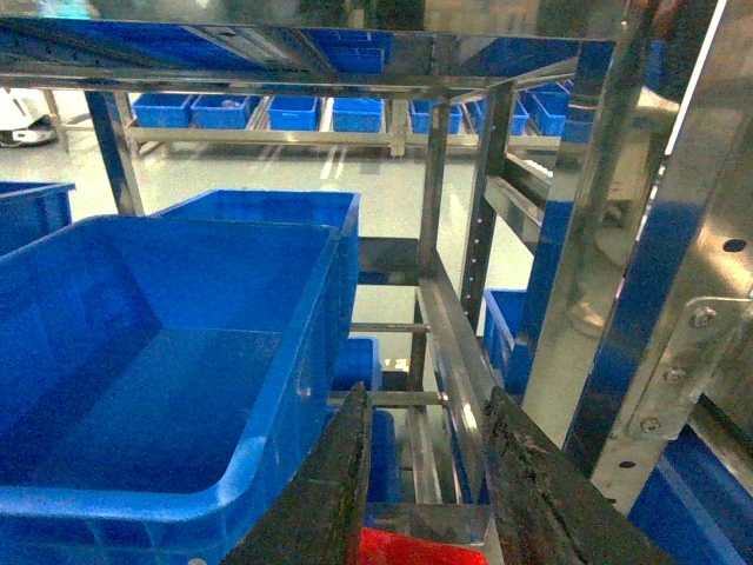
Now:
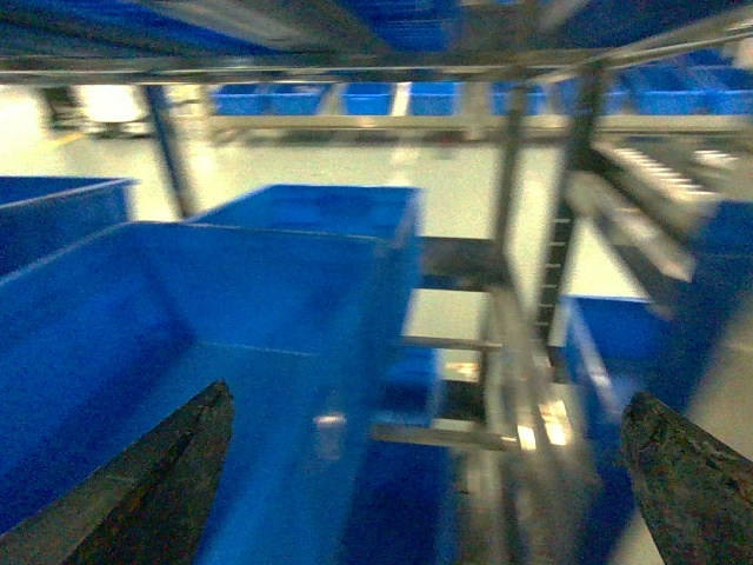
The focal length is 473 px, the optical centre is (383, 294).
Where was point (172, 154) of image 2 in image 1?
[115, 158]
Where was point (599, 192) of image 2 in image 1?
[510, 193]
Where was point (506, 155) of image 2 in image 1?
[432, 164]
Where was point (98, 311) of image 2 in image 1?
[70, 297]
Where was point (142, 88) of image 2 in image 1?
[85, 94]
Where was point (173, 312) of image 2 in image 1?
[138, 301]
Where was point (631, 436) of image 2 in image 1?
on the gripper
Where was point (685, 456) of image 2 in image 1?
on the gripper
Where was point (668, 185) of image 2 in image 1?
hidden
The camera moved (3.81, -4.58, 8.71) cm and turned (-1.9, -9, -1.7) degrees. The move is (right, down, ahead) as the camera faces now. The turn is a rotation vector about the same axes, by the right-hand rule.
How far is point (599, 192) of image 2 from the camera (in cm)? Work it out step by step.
Same point in image 1: (510, 193)
Lens distortion: small
Without the rotation = (510, 193) rotated by (1.9, 9, 1.7) degrees = (599, 175)
Parallax in y = 175 - 192 = -17 px
Pixels from centre = 175 - 294 = -119 px
Depth = (focal length × move down - pixels from centre × move ahead) / parallax = (473 × (-4.58) - (-119) × 8.71) / (-17) = (-2166.34 - (-1036.49)) / (-17) = -1129.85 / (-17) = 66.5 cm
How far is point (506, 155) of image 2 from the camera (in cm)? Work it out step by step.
Same point in image 1: (432, 164)
Lens distortion: small
Without the rotation = (432, 164) rotated by (1.9, 9, 1.7) degrees = (514, 145)
Parallax in y = 145 - 155 = -10 px
Pixels from centre = 145 - 294 = -149 px
Depth = (focal length × move down - pixels from centre × move ahead) / parallax = (473 × (-4.58) - (-149) × 8.71) / (-10) = (-2166.34 - (-1297.79)) / (-10) = -868.55 / (-10) = 86.9 cm
